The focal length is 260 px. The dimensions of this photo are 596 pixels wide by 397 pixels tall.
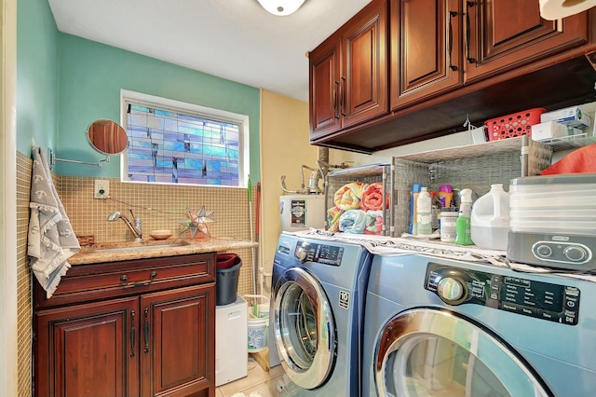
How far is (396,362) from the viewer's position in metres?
0.88

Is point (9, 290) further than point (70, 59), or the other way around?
point (70, 59)

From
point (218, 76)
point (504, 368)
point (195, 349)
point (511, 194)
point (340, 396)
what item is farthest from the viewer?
point (218, 76)

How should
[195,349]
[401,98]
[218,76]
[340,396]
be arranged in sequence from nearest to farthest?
[340,396] < [401,98] < [195,349] < [218,76]

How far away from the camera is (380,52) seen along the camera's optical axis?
1357 mm

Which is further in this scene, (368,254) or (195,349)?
(195,349)

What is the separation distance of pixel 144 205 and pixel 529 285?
7.20 ft

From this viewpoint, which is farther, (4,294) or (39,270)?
(39,270)

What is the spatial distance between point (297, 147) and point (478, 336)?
233 centimetres

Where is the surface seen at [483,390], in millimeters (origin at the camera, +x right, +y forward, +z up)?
(505, 706, -522)

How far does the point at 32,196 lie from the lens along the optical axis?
1.10 metres

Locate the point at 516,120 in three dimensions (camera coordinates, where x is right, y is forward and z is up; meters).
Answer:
(0.91, 1.08, 0.32)

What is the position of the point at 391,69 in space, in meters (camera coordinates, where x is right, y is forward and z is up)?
(0.48, 1.32, 0.66)

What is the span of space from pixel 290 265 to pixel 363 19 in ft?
4.68

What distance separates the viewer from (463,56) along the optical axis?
1.04 meters

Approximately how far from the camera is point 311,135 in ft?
6.06

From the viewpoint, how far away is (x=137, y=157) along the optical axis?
2076 millimetres

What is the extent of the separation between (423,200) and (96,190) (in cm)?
209

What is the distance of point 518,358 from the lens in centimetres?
60

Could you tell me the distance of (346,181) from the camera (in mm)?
1885

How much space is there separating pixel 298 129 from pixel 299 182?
0.57 metres

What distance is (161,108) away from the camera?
7.13 feet

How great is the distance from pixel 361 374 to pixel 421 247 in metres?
0.54
